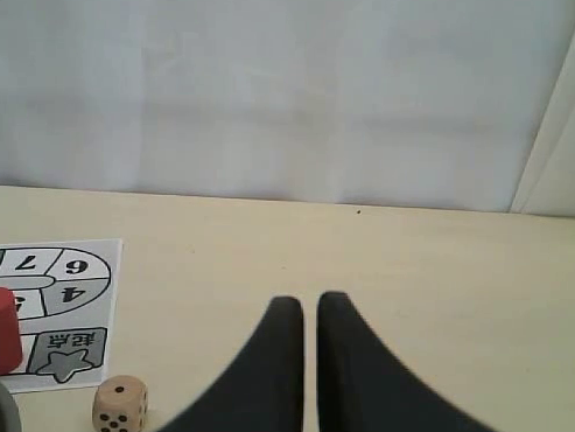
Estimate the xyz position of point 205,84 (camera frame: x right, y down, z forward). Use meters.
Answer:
(-0.094, -0.152, 0.662)

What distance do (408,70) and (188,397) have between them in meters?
0.43

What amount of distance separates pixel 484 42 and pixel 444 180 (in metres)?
0.17

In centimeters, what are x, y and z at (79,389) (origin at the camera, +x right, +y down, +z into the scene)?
(-14.7, 12.3, 41.4)

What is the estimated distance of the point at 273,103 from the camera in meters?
0.67

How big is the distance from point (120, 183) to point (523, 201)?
0.51 metres

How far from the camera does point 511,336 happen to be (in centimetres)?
50.2

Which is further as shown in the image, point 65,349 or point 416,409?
point 65,349

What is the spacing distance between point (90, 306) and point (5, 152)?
12.25 inches

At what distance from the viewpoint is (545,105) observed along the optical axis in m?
0.68

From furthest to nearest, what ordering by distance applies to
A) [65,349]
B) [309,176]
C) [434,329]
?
[309,176] > [434,329] > [65,349]

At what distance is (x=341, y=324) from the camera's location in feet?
0.33

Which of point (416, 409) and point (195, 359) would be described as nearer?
point (416, 409)

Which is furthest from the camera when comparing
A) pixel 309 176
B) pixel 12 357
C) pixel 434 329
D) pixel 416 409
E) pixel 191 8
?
pixel 309 176

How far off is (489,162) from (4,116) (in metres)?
0.59

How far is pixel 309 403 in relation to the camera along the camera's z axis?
16.35 inches

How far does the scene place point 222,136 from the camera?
0.69 meters

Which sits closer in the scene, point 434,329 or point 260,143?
point 434,329

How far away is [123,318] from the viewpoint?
0.49 m

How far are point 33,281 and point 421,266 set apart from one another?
1.239 feet

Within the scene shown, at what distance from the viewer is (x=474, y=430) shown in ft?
0.22

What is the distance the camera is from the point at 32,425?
1.257 ft

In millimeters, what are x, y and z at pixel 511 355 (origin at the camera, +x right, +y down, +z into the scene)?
(184, 114, 479)
